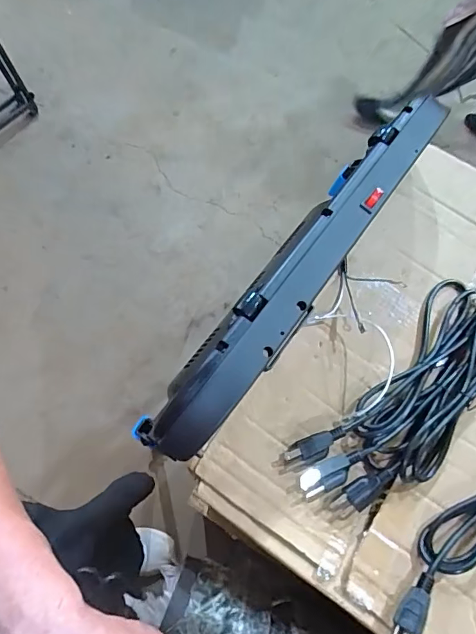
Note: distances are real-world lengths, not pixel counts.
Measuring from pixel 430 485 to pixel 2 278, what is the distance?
1.490 metres

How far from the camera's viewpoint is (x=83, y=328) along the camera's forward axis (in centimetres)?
148.6

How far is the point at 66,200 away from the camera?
1.667 meters

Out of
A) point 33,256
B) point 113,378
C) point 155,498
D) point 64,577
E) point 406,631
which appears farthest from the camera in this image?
point 33,256

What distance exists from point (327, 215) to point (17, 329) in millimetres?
1350

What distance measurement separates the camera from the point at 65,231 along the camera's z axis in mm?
1581

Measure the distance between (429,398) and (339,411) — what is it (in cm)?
9.8

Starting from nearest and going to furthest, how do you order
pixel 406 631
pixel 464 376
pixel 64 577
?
1. pixel 64 577
2. pixel 406 631
3. pixel 464 376

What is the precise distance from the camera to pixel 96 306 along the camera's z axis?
151.1 cm

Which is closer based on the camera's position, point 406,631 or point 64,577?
point 64,577

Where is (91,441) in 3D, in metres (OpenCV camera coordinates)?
(-0.440, 0.373, 1.335)

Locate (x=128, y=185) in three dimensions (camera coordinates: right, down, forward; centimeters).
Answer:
(-41.1, -49.3, 167.0)

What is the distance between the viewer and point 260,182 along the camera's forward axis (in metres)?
1.660

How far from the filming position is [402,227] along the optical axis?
560 mm

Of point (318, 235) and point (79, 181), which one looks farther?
point (79, 181)

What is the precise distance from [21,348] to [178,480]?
669mm

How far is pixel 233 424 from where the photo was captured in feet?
1.548

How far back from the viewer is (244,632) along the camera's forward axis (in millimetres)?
442

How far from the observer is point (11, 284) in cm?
151.9

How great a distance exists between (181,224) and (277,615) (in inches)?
51.70

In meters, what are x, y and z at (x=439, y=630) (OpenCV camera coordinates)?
(0.182, 0.283, 0.403)

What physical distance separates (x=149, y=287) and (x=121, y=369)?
12.33 inches

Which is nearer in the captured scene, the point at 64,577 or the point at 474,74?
the point at 64,577
